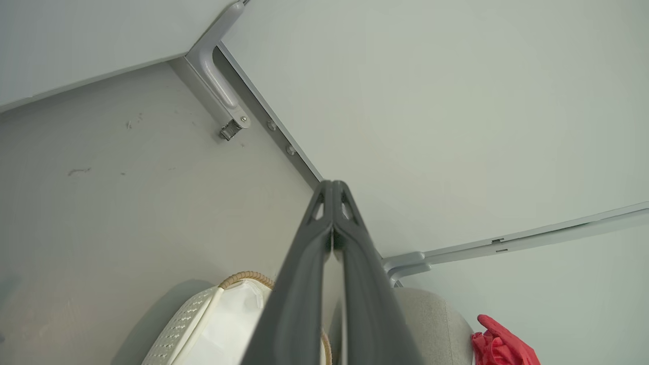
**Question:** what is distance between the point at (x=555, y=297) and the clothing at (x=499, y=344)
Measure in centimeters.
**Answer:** Roughly 48.2 cm

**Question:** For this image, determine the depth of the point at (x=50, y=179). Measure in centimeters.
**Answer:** Roughly 32.7 cm

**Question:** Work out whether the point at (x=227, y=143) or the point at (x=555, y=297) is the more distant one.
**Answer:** The point at (x=555, y=297)

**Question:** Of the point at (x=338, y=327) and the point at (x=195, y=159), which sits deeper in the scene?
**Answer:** The point at (x=338, y=327)

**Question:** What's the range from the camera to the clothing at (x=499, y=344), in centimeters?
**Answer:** Roughly 52.0 cm

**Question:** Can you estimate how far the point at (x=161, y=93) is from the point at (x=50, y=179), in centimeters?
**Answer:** Roughly 25.3 cm

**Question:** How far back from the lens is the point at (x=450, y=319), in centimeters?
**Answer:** Roughly 56.3 cm

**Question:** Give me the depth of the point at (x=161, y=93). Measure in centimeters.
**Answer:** Roughly 50.4 cm

